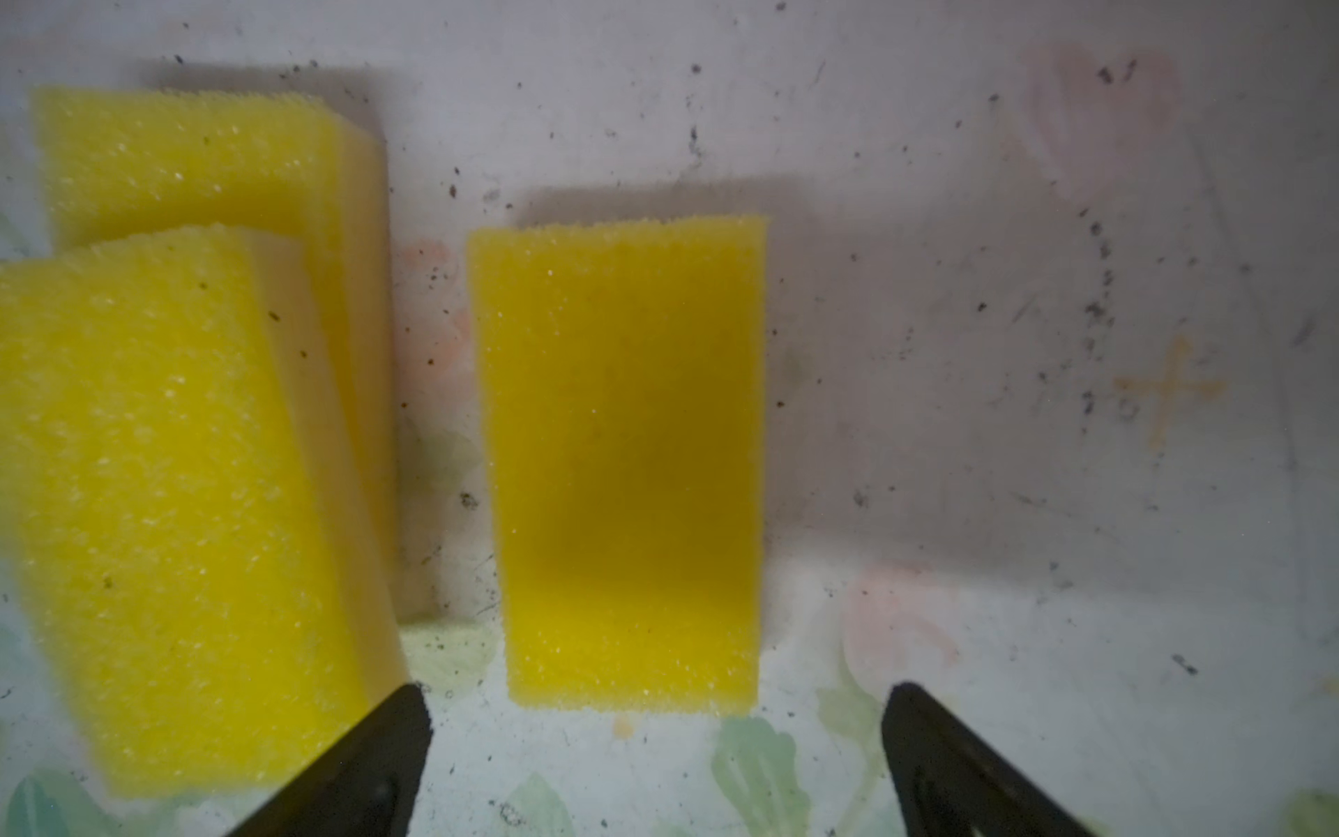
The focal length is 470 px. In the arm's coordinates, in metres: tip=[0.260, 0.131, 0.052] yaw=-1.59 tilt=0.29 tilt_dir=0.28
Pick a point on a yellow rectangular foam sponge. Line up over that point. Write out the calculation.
Yellow rectangular foam sponge: at (616, 312)
Going straight down, the gripper lands at: (668, 637)
Gap right in the picture ≈ -0.012 m
Gap up in the picture ≈ 0.074 m
Picture right, in the arm's axes = (cos(yaw), sin(yaw)) = (cos(-1.59), sin(-1.59)) = (-0.019, -1.000)
Picture up, in the arm's axes = (-sin(yaw), cos(yaw)) = (1.000, -0.019)
Move = gap right · picture right + gap up · picture up = -0.012 · (-0.019, -1.000) + 0.074 · (1.000, -0.019) = (0.074, 0.011) m
New position = tip + move = (0.260, 0.131) + (0.074, 0.011) = (0.334, 0.142) m
Length of the move = √(0.074² + 0.011²) = 0.075 m
Lined up before the move (within 0.02 m)? 0.075 ≥ 0.02, so no
